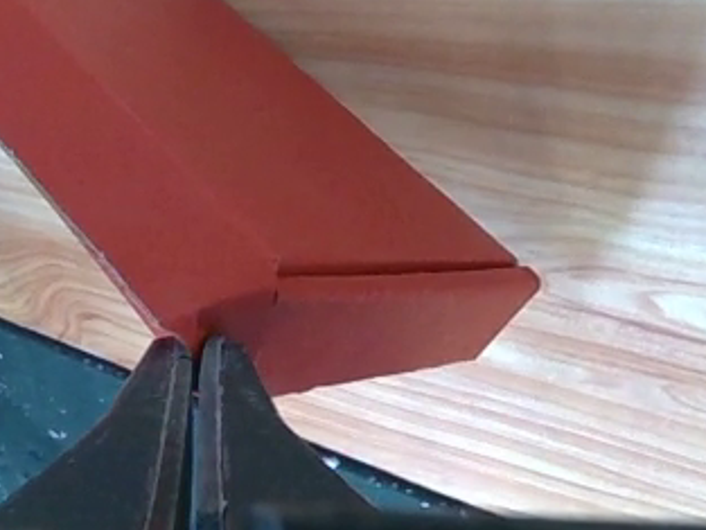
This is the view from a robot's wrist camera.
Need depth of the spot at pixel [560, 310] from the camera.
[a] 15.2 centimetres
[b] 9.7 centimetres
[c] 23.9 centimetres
[c] 23.9 centimetres
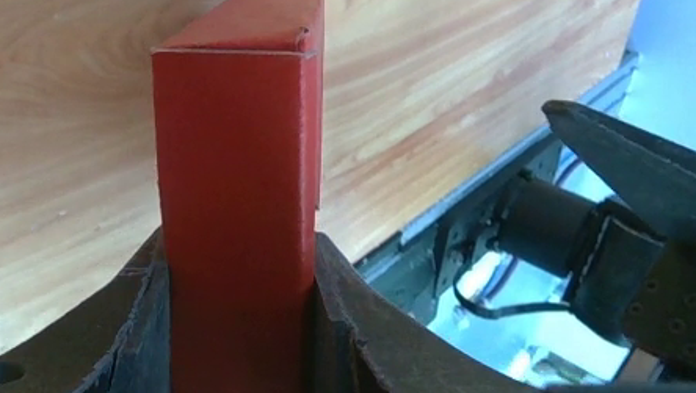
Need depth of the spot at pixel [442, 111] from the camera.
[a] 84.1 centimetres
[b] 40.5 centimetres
[b] 40.5 centimetres
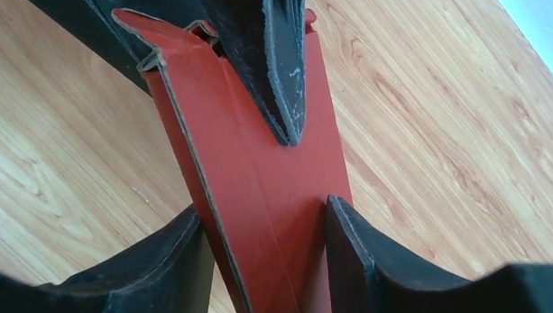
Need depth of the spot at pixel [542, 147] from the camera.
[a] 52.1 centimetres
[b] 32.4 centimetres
[a] 52.1 centimetres
